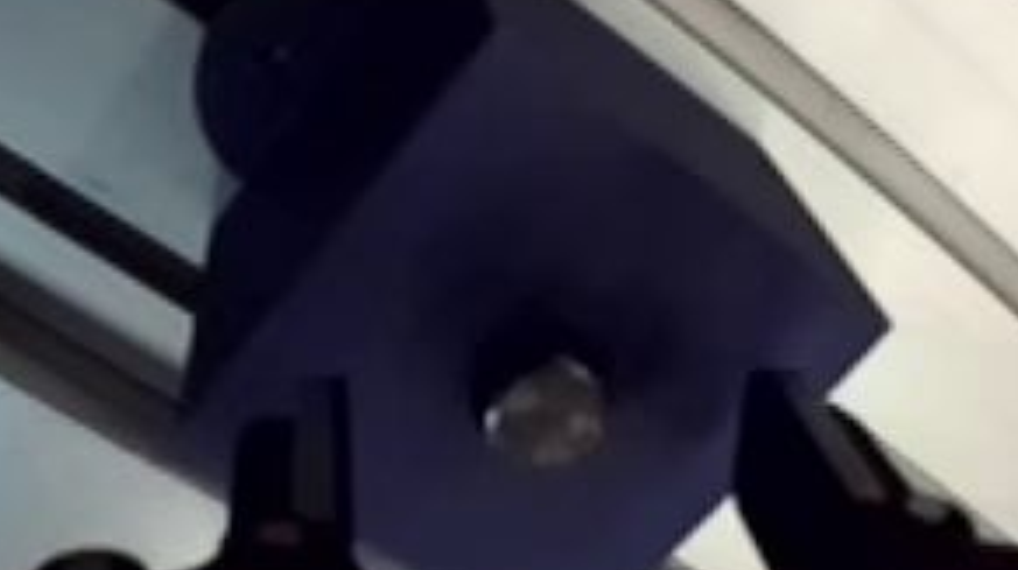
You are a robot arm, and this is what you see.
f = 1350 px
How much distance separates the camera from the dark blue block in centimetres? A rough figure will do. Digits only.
17
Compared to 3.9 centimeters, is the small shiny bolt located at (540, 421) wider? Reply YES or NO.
NO
